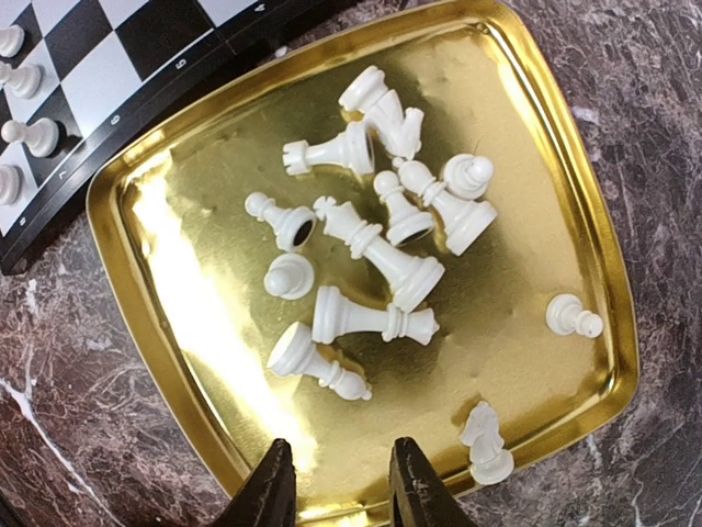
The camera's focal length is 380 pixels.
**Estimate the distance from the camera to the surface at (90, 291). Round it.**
14 centimeters

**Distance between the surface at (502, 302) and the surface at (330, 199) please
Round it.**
7 centimeters

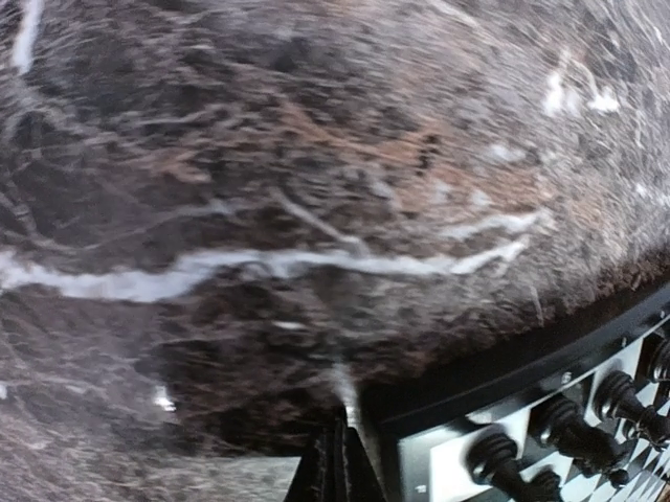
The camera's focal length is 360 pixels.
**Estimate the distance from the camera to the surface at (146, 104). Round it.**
7 centimeters

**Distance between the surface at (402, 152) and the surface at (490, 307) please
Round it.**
5 centimeters

